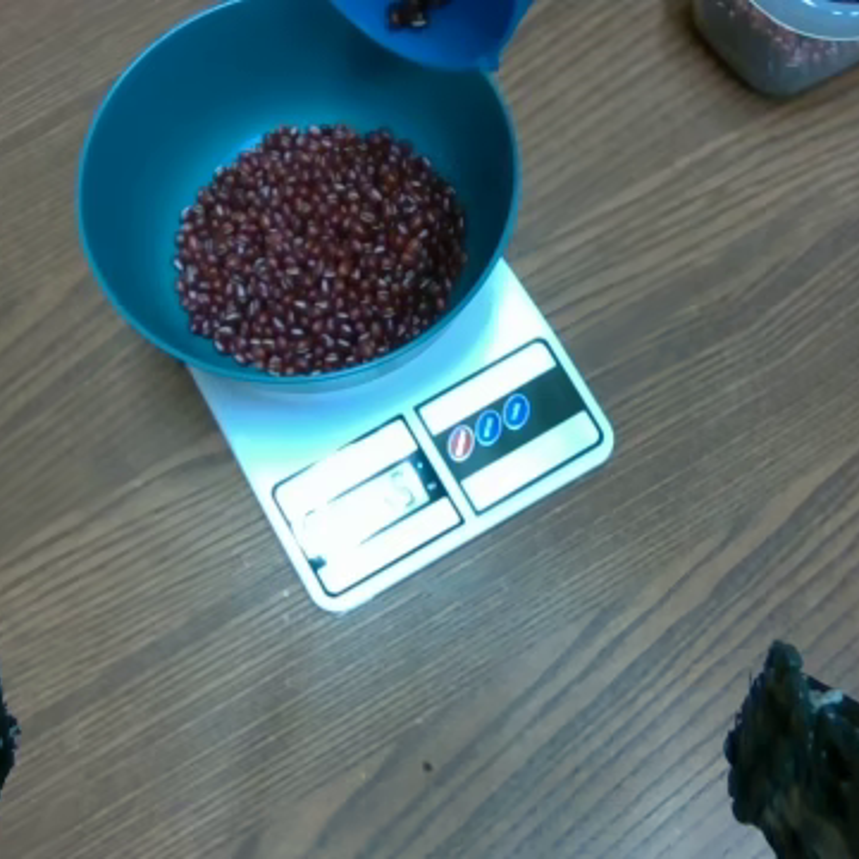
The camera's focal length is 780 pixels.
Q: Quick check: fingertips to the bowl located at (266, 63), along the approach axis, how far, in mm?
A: About 299 mm, forward only.
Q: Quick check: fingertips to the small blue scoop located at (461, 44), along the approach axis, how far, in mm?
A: About 265 mm, forward only.
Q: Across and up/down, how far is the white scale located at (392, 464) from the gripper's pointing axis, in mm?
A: Shift 2 mm right and 91 mm down.
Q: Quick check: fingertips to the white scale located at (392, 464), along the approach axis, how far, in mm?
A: About 231 mm, forward only.
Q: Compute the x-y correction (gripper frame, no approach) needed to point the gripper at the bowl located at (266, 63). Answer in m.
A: Move 0.053 m left and 0.069 m up.
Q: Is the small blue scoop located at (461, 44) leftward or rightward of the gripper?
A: Right, judging by the image.
